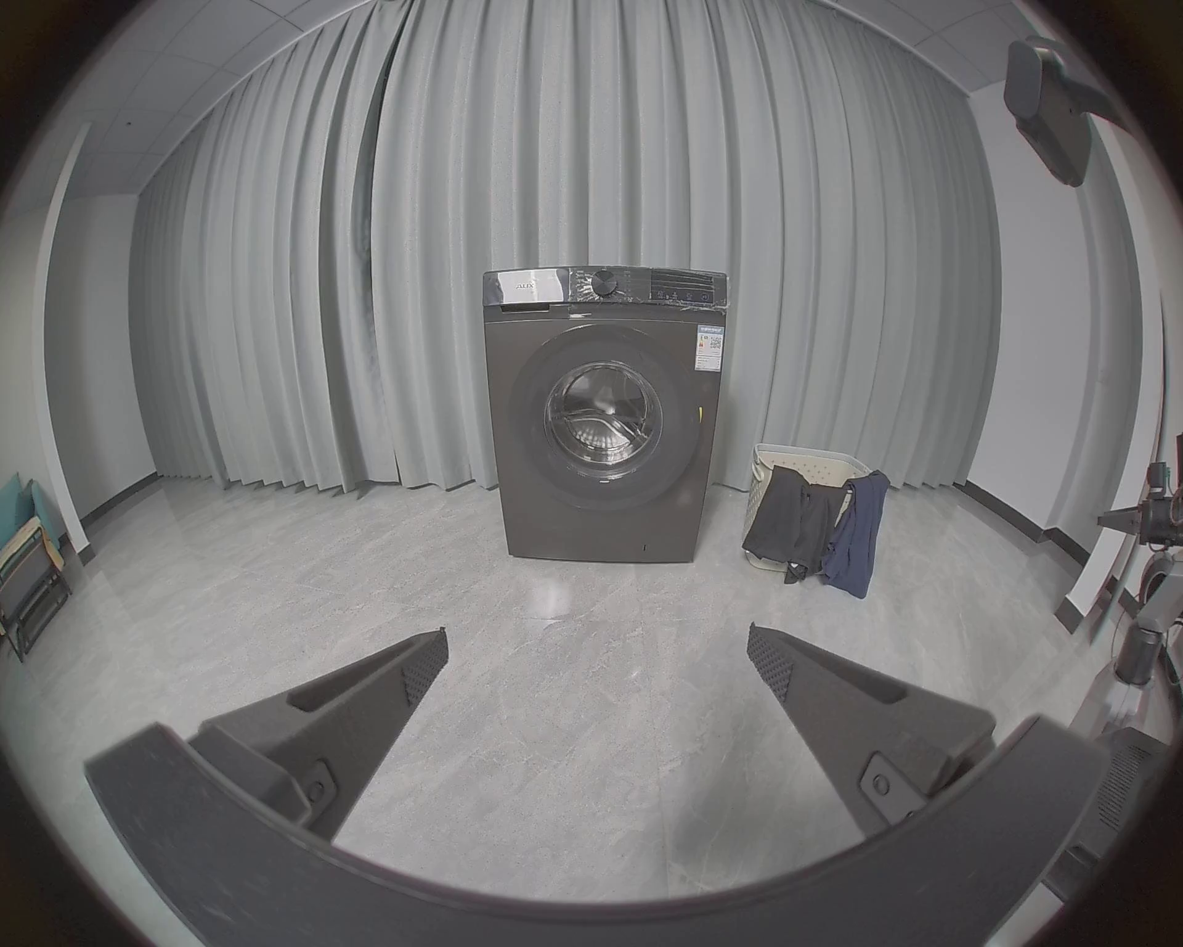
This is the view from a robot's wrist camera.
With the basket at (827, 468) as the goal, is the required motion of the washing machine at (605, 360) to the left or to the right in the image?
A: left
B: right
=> B
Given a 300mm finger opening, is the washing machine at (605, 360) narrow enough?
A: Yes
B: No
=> B
